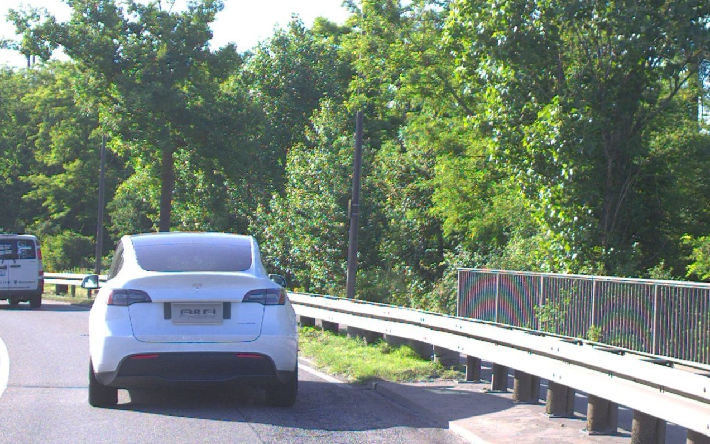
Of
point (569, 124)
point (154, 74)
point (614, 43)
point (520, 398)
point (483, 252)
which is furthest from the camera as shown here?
point (154, 74)

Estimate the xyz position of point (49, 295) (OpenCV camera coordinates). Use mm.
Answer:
(-7629, 1811, 47785)

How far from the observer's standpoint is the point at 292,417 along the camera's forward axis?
16.6 m

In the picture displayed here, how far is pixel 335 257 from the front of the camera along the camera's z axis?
52.7 meters

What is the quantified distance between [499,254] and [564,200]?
9.14 meters

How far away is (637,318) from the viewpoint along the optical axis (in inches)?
909

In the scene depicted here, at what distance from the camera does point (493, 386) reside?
61.6ft

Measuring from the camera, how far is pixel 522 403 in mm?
16721

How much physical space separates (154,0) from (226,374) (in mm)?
31054

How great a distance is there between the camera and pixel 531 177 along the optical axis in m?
32.8

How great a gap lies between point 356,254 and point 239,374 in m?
36.1

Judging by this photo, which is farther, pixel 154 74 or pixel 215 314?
pixel 154 74

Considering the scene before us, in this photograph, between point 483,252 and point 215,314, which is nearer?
point 215,314

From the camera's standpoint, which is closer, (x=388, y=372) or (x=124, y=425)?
(x=124, y=425)

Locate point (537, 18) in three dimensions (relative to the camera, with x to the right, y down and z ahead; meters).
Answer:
(2.49, -2.76, 26.14)

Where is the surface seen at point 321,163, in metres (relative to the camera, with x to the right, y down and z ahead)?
(-0.91, -1.59, 52.92)

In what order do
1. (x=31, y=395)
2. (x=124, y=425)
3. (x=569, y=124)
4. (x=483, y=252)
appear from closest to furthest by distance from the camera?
(x=124, y=425) → (x=31, y=395) → (x=569, y=124) → (x=483, y=252)

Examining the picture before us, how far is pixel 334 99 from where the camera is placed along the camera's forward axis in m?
58.7

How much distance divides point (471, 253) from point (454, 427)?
2177 cm

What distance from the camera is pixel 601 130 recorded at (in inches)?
998

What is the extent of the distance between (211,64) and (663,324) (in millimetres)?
25490

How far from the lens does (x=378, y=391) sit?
19.0 m

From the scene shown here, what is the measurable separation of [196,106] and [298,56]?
14804mm
